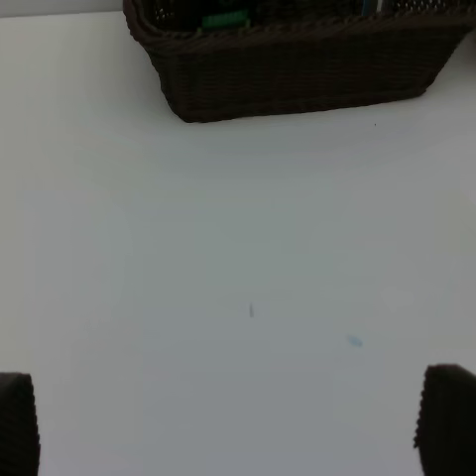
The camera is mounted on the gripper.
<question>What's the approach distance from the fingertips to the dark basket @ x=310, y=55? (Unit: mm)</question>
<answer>About 398 millimetres.</answer>
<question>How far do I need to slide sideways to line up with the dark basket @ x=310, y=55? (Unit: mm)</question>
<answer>Right 78 millimetres.</answer>
